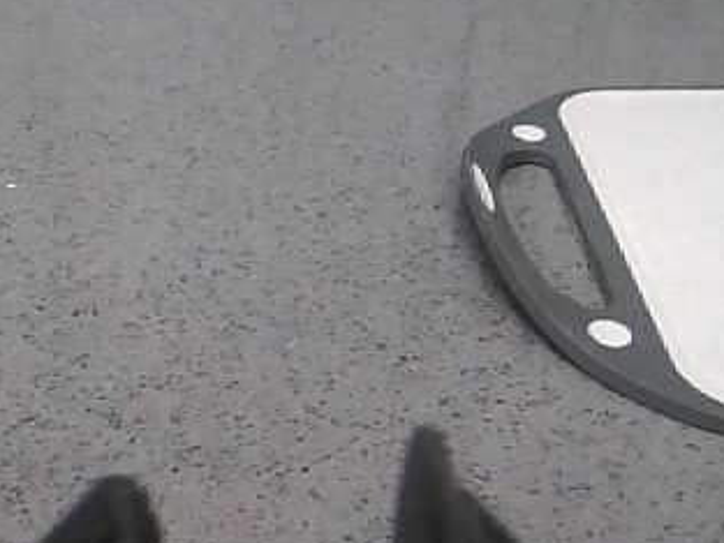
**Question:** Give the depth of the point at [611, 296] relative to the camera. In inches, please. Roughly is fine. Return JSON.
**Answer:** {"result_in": 17}

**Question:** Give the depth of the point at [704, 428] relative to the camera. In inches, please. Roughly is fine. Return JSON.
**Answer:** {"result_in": 15}

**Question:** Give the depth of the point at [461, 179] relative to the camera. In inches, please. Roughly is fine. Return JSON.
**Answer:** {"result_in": 19}

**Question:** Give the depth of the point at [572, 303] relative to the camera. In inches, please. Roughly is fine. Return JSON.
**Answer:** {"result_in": 17}

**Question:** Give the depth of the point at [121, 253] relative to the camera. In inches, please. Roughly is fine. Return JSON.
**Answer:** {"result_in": 18}

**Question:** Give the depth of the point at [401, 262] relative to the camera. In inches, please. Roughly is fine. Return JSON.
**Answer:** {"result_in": 18}

